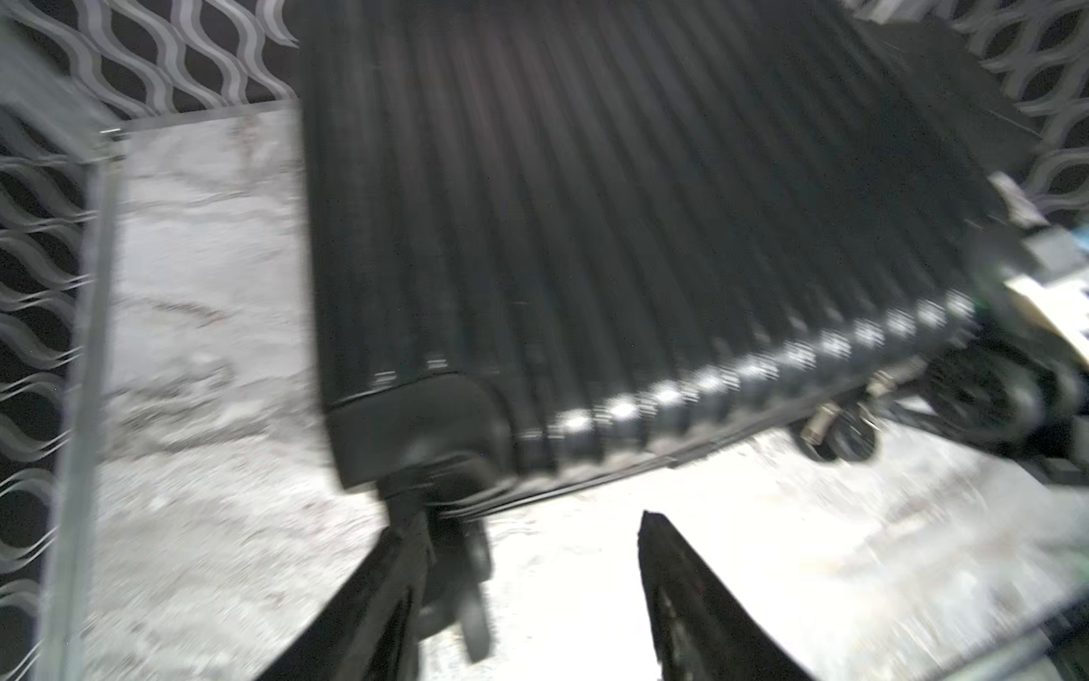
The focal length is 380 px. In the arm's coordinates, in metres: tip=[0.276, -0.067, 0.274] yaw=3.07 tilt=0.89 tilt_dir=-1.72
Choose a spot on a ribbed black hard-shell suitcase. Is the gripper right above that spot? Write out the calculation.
Ribbed black hard-shell suitcase: pixel (589, 236)
Spot straight below the gripper: (512, 519)
Gap right in the picture: about 0.026 m
Gap up in the picture: about 0.114 m
Picture right, in the arm's axes = (cos(yaw), sin(yaw)) = (cos(3.07), sin(3.07)) = (-0.997, 0.072)
Picture up, in the arm's axes = (-sin(yaw), cos(yaw)) = (-0.072, -0.997)
Move = gap right * picture right + gap up * picture up = 0.026 * (-0.997, 0.072) + 0.114 * (-0.072, -0.997) = (-0.034, -0.112) m
Target = tip + move = (0.276, -0.067) + (-0.034, -0.112) = (0.242, -0.179) m
Distance to move = sqrt((-0.034)^2 + (-0.112)^2) = 0.117 m
Lined up (within 0.02 m)? 0.117 >= 0.02, so no
